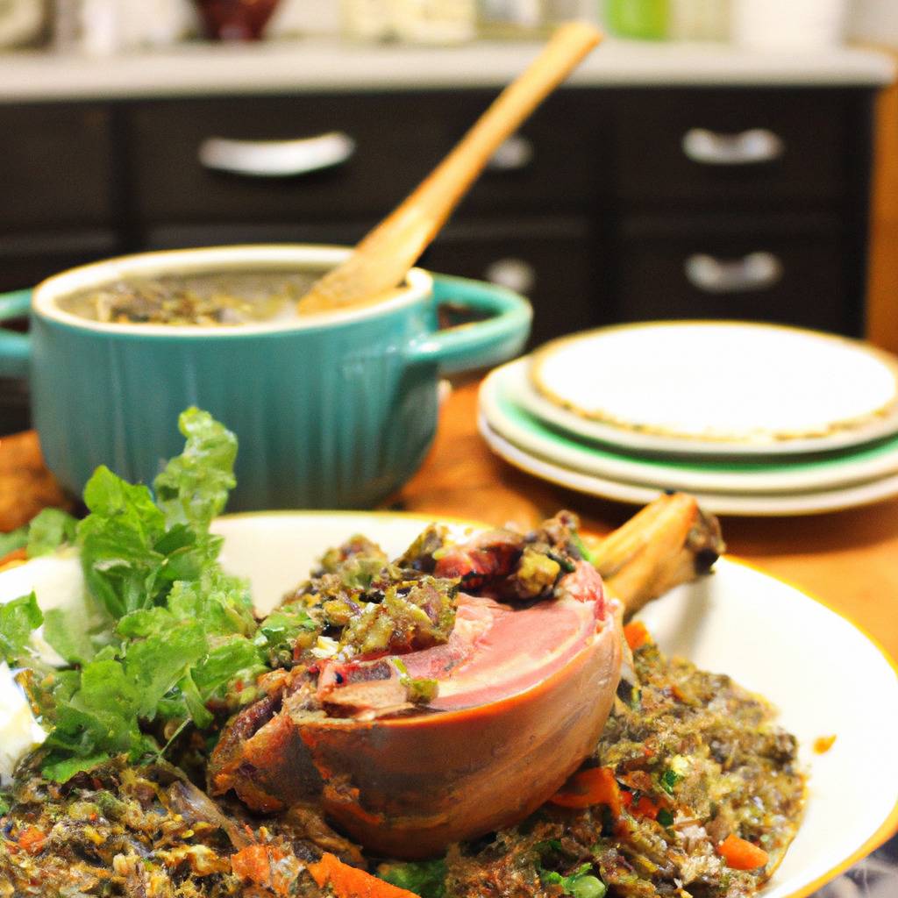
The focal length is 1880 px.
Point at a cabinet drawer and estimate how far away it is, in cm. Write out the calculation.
Location: (281, 170)
Opposite edges: (135, 164), (450, 143)
Span in pixels = sqrt((450 - 135)^2 + (164 - 143)^2) = 316 px
Actual span: about 31.2 cm
Distance from the camera = focal length * actual span / span in pixels = 1880 * 31.2 / 316 = 185.6 cm
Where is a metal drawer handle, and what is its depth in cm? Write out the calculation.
Location: (276, 154)
Opposite edges: (199, 158), (353, 151)
Span in pixels = sqrt((353 - 199)^2 + (158 - 151)^2) = 154 px
Actual span: about 15.1 cm
Distance from the camera = focal length * actual span / span in pixels = 1880 * 15.1 / 154 = 184.3 cm
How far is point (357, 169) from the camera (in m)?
1.876
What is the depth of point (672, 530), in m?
0.754
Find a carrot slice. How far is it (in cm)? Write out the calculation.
Location: (590, 790)
Opposite edges: (549, 799), (620, 787)
Span in pixels = sqrt((620 - 549)^2 + (799 - 787)^2) = 72 px
Actual span: about 2.5 cm
Distance from the camera = focal length * actual span / span in pixels = 1880 * 2.5 / 72 = 65.3 cm
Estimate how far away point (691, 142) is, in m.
1.913
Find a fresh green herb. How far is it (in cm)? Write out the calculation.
Location: (160, 529)
Opposite edges: (98, 599), (225, 431)
Span in pixels = sqrt((225 - 98)^2 + (599 - 431)^2) = 211 px
Actual span: about 8.3 cm
Distance from the camera = focal length * actual span / span in pixels = 1880 * 8.3 / 211 = 74.0 cm
